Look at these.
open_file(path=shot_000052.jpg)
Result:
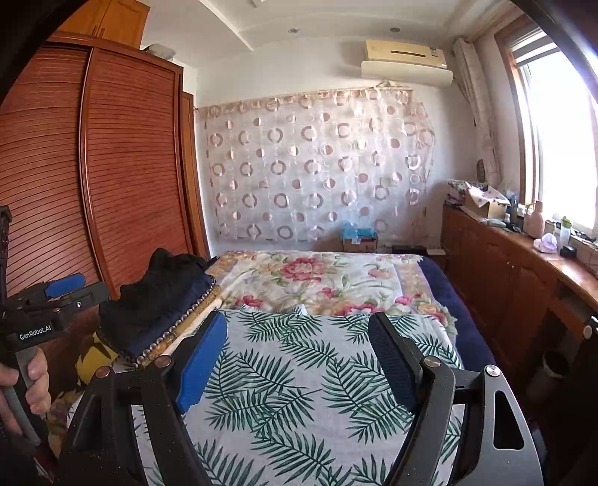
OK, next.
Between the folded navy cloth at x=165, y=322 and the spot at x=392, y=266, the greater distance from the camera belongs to the spot at x=392, y=266.
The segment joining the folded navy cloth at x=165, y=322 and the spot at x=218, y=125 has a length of 2.1 metres.
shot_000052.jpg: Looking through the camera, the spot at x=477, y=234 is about 1.3 metres away.
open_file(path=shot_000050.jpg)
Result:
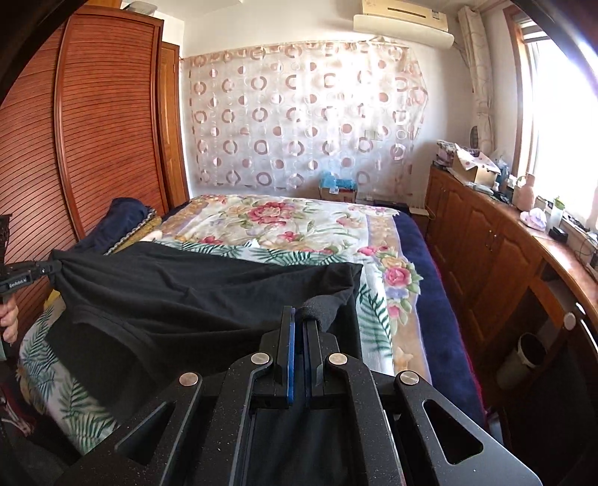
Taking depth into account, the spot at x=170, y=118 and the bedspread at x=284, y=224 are 1.6 metres apart.
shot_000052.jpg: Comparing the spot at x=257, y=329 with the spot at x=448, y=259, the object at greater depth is the spot at x=448, y=259.
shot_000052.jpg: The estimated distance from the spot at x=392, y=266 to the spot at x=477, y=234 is 0.8 metres.
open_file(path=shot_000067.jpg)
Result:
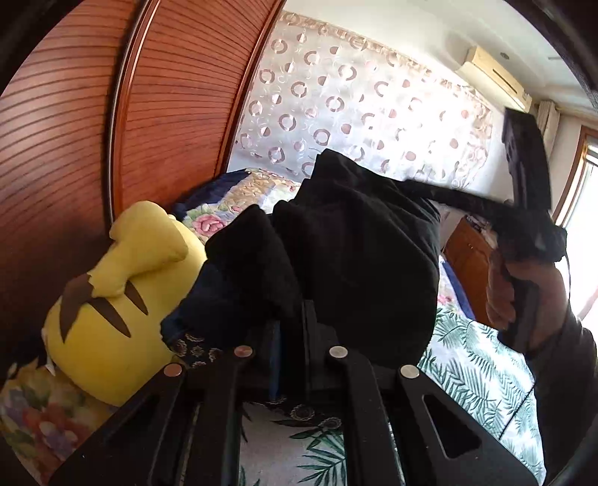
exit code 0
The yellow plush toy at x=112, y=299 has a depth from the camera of 0.2 metres.
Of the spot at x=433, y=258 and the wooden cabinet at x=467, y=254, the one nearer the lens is the spot at x=433, y=258.
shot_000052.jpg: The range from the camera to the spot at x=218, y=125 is 1.9 metres.
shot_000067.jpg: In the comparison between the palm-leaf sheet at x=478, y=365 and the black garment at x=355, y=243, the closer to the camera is the black garment.
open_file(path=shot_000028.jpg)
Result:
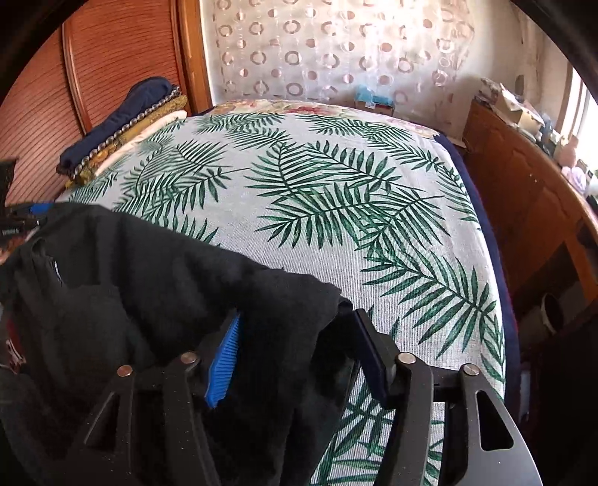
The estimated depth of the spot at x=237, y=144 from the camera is 0.3 metres.
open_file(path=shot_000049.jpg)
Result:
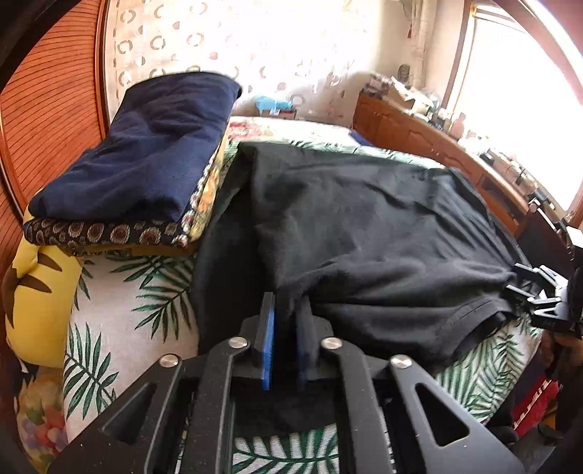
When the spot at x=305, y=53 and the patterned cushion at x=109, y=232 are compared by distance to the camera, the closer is the patterned cushion at x=109, y=232.
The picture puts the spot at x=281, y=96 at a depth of 1.7 metres.
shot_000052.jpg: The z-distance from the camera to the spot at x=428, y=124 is 1.6 metres.
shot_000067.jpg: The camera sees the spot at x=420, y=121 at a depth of 1.5 metres.
